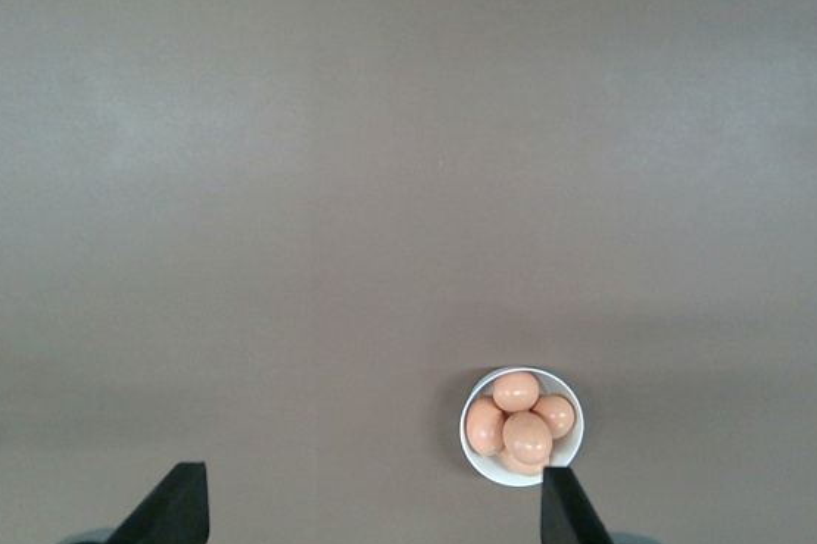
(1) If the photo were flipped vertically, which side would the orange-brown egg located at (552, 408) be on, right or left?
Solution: right
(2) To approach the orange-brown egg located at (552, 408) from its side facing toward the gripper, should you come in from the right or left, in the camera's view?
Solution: left
